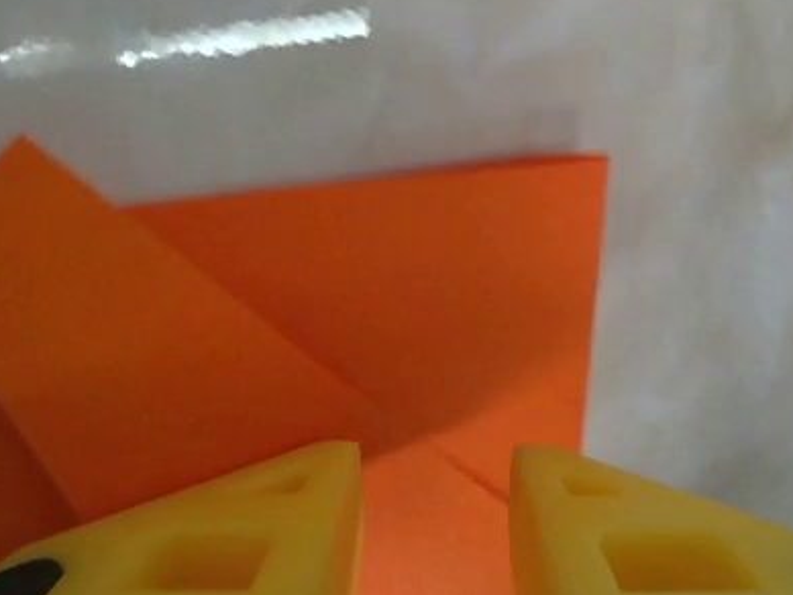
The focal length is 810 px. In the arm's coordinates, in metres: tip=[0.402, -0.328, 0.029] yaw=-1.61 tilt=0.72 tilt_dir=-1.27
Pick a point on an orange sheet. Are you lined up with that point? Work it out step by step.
Orange sheet: at (111, 343)
Where the gripper would land if it went straight down: (412, 462)
Error right in the picture ~ -0.033 m
Error up in the picture ~ 0.024 m
Picture right, in the arm's axes = (cos(yaw), sin(yaw)) = (cos(-1.61), sin(-1.61)) = (-0.039, -0.999)
Picture up, in the arm's axes = (-sin(yaw), cos(yaw)) = (0.999, -0.039)
Move = error right * picture right + error up * picture up = -0.033 * (-0.039, -0.999) + 0.024 * (0.999, -0.039) = (0.025, 0.032) m
Goal = tip + move = (0.402, -0.328) + (0.025, 0.032) = (0.427, -0.296) m
Length of the move = sqrt(0.025**2 + 0.032**2) = 0.041 m
Lined up (within 0.02 m)? 0.041 >= 0.02, so no
